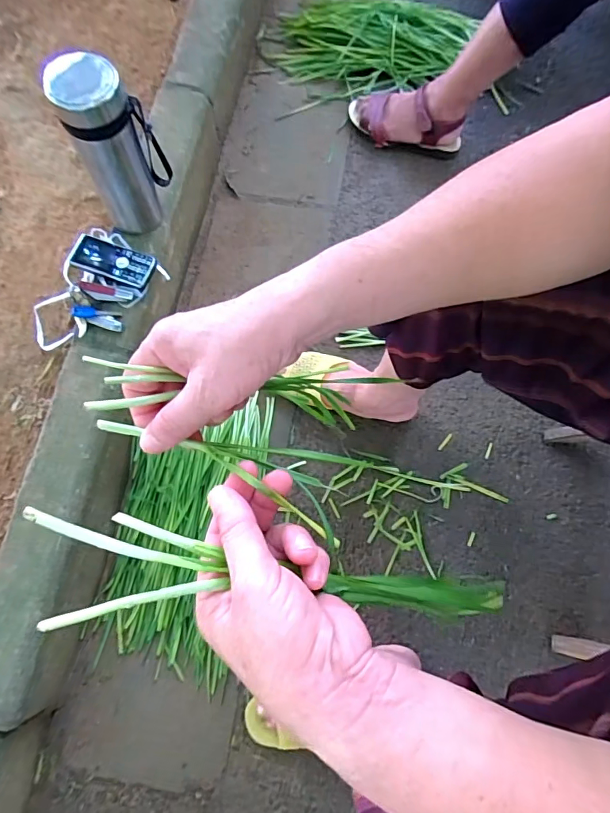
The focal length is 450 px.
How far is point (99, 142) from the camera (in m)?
0.59
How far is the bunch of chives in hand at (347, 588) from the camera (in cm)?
27.1
